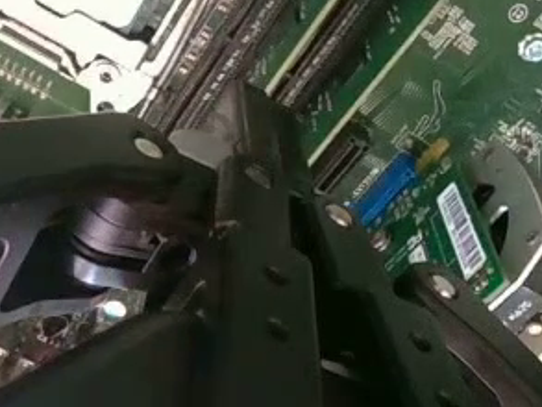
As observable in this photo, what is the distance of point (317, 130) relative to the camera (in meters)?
0.21

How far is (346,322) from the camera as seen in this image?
0.11 m

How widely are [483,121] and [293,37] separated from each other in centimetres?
6.4

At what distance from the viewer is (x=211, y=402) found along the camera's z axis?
0.07 meters

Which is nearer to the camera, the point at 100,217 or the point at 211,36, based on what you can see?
the point at 100,217

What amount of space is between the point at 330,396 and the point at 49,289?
0.04 m

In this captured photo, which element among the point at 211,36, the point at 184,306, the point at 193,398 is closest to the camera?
the point at 193,398

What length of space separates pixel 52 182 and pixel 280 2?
11.8 cm

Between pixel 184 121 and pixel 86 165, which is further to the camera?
pixel 184 121

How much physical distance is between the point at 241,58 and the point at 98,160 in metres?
0.11

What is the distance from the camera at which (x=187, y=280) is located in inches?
4.05

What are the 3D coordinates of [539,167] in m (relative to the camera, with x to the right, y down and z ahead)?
(0.081, -0.011, 0.231)

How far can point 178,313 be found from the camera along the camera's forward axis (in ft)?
0.30

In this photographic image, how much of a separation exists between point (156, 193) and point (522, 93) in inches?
5.50

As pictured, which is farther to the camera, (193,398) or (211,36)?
(211,36)

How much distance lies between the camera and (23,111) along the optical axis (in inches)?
8.62

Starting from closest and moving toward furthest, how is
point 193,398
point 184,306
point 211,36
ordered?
point 193,398 < point 184,306 < point 211,36

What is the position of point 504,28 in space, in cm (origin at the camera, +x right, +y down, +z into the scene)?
(6.4, -4.8, 20.6)

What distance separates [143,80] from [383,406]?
0.14m

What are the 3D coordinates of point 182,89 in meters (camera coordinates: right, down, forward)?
(-0.026, -0.034, 0.214)

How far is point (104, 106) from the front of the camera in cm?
21.9

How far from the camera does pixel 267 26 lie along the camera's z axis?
0.666ft

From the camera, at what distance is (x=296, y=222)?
130 mm
